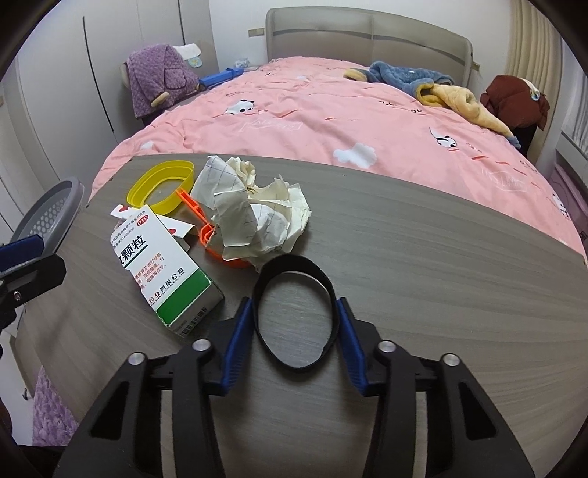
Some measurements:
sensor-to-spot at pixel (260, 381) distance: 10 centimetres
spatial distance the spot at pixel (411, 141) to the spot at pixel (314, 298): 41 centimetres
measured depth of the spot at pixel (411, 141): 38 centimetres
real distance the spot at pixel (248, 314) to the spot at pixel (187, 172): 17 centimetres
